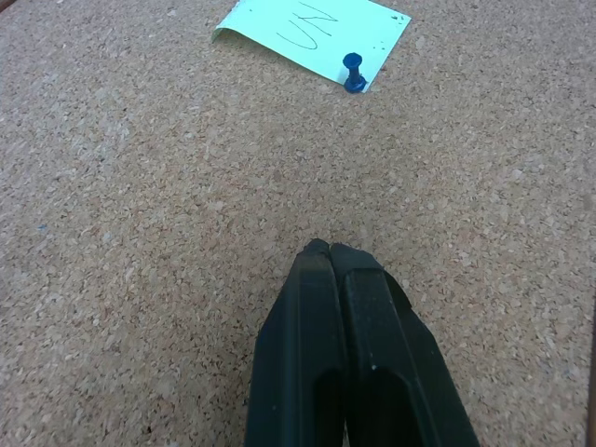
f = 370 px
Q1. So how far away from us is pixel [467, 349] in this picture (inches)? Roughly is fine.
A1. ~4 in

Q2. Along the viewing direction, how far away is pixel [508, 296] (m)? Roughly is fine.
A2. ~0.10 m

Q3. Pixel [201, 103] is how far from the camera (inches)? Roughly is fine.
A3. ~6 in

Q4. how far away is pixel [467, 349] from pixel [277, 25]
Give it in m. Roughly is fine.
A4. ~0.15 m

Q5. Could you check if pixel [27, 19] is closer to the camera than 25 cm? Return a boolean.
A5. True

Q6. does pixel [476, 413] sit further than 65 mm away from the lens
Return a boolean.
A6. True

